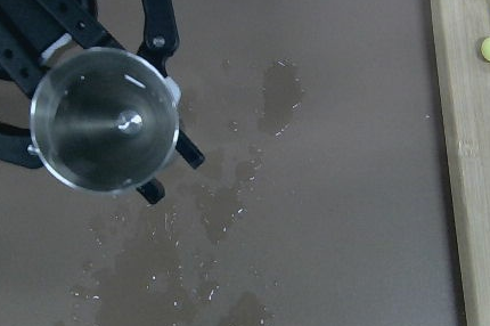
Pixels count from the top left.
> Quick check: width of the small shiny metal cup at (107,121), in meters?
Around 0.047 m, I'd say.
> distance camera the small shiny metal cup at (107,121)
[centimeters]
Roughly 18.2 cm.
